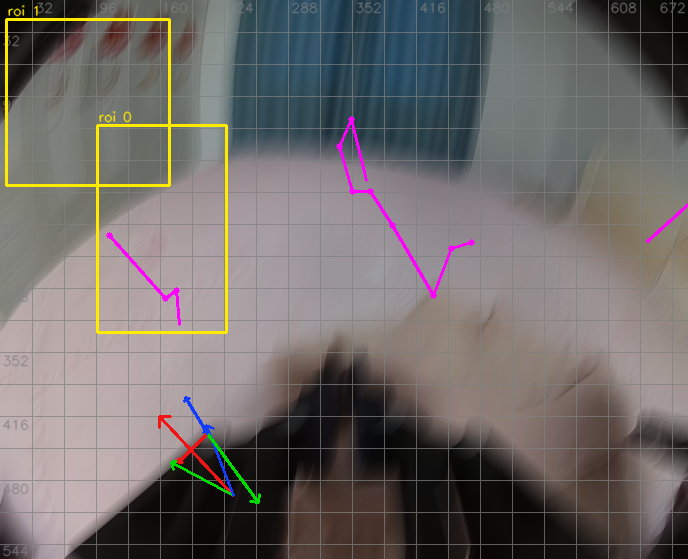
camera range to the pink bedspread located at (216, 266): 35.3 centimeters
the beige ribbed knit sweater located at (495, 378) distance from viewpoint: 23.4 centimeters
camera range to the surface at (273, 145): 183.3 centimeters
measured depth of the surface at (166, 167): 155.9 centimeters
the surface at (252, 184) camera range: 67.7 centimeters
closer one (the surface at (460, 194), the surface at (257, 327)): the surface at (257, 327)
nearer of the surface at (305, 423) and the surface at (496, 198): the surface at (305, 423)
